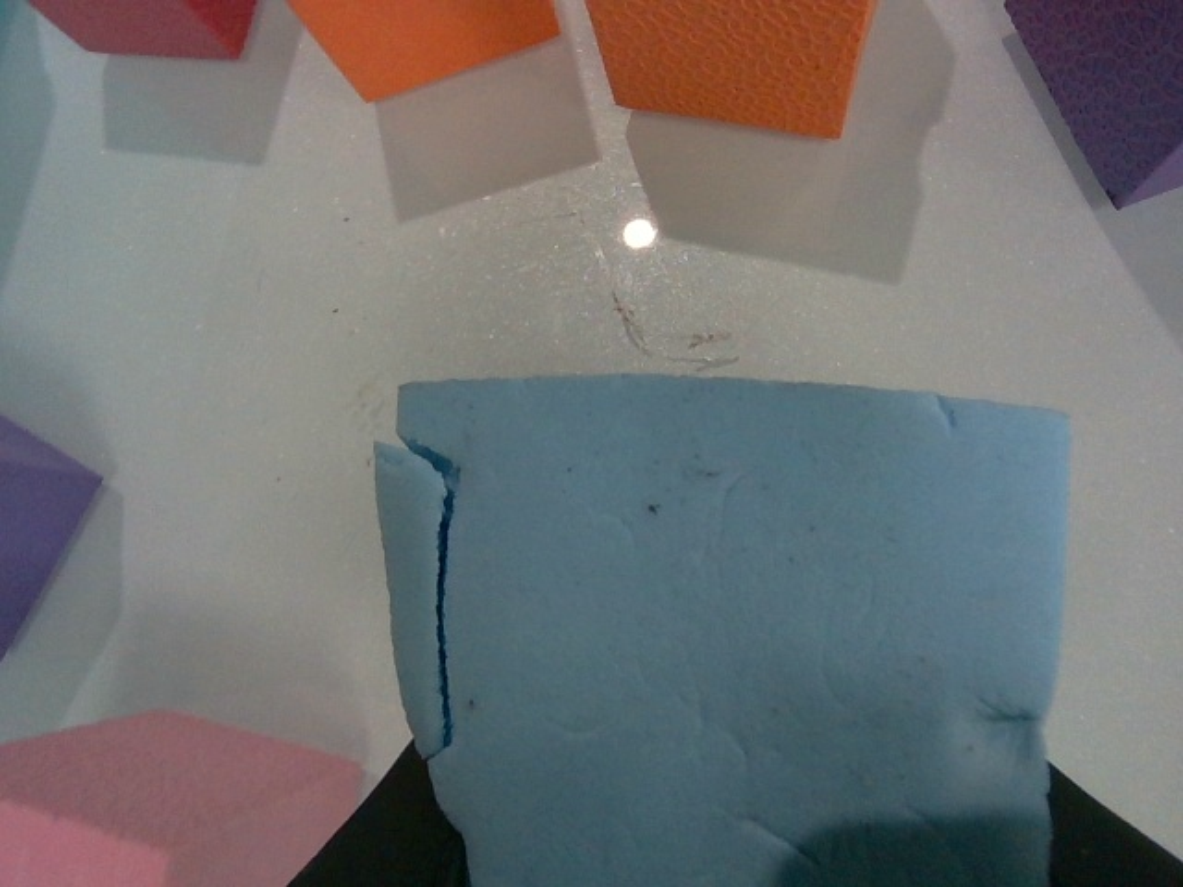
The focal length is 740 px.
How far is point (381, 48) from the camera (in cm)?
19.7
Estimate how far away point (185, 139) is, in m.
0.232
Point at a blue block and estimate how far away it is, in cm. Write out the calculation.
Position in the image: (740, 631)
Opposite edges: (392, 631), (1060, 631)
Apparent size = 1060 - 392 = 668 px
True size ≈ 5.7 cm
Distance = focal length * true size / apparent size = 740 * 5.7 / 668 = 6.3 cm
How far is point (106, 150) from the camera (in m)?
0.239
